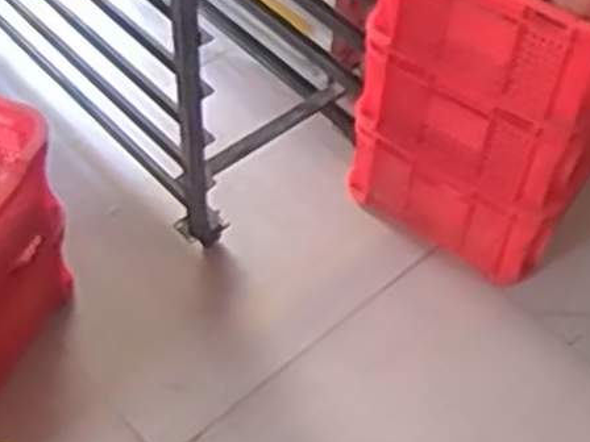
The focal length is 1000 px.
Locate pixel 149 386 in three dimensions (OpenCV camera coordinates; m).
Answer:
(-0.224, 0.254, 1.579)

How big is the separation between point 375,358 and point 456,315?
16.6 cm

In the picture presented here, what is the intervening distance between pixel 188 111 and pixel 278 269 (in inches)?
13.68

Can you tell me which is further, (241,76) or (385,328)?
(241,76)

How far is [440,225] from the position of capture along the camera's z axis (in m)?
1.615

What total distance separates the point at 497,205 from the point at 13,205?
71.5 cm

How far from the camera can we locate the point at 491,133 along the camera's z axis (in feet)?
4.760

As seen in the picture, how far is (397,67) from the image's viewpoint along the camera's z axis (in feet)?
4.796

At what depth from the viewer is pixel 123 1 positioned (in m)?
2.214

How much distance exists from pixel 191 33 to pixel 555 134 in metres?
0.521

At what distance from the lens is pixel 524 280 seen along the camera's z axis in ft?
5.405

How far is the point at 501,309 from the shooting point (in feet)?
5.270

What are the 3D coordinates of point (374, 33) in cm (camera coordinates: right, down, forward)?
(11.7, -27.5, 144.6)

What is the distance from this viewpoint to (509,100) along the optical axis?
1.388 m

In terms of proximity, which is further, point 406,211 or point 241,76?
point 241,76

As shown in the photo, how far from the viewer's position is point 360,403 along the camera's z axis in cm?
145.9

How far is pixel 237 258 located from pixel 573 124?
1.885ft

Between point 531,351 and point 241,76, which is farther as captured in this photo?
point 241,76

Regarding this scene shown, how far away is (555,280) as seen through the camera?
164.2cm

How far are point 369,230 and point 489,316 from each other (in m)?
0.237

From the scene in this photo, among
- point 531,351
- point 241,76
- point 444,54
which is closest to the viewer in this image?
point 444,54

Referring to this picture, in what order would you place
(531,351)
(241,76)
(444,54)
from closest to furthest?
1. (444,54)
2. (531,351)
3. (241,76)

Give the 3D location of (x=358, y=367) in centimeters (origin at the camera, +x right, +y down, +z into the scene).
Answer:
(9.5, 21.5, 149.8)
